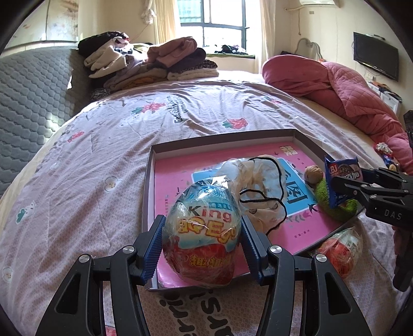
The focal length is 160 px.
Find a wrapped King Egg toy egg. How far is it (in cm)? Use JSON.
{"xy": [204, 232], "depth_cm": 8.4}
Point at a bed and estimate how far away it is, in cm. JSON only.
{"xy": [108, 134], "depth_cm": 35.8}
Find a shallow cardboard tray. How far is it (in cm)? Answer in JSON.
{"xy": [222, 137], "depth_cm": 28.4}
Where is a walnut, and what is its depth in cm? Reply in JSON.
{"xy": [314, 174], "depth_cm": 19.9}
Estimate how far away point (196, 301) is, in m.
0.114
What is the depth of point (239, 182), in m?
0.143
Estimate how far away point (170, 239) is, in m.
0.089
